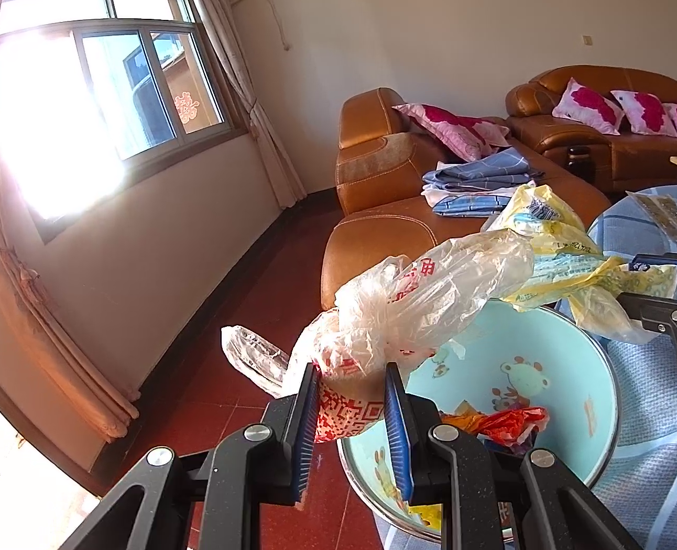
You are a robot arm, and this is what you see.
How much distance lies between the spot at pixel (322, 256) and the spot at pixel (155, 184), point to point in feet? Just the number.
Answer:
3.5
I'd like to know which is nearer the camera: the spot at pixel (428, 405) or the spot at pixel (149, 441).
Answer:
spot at pixel (428, 405)
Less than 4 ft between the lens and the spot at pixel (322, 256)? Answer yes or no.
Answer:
No.
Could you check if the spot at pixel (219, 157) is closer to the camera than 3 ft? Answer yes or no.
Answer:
No.
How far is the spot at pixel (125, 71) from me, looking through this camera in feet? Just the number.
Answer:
4.3
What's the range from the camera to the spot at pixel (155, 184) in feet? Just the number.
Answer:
4.8
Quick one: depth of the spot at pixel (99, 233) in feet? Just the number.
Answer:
3.6
